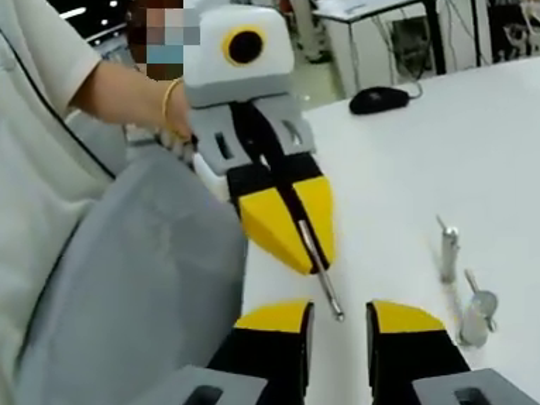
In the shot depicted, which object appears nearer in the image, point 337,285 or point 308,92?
point 337,285

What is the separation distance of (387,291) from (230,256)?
19.2 cm

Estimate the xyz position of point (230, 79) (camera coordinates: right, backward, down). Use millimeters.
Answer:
(-28, -180, -77)

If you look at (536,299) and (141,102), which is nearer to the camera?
(536,299)

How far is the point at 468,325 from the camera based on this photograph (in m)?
0.16

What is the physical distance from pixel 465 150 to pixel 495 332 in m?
0.25

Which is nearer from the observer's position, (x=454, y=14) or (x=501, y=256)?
(x=501, y=256)

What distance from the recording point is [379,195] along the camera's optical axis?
337 millimetres

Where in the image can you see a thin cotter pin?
(323, 275)

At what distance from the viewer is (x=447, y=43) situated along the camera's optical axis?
61.40 inches

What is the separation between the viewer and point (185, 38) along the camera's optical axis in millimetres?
168

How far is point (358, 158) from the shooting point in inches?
15.94

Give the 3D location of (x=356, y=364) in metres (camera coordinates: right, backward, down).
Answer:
(0.062, -0.209, 0.133)

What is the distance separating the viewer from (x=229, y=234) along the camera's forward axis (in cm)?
37.2

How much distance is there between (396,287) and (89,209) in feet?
1.02

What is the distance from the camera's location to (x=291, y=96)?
0.672ft

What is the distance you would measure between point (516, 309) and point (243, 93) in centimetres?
27.2

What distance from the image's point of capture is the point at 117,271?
26.4 cm
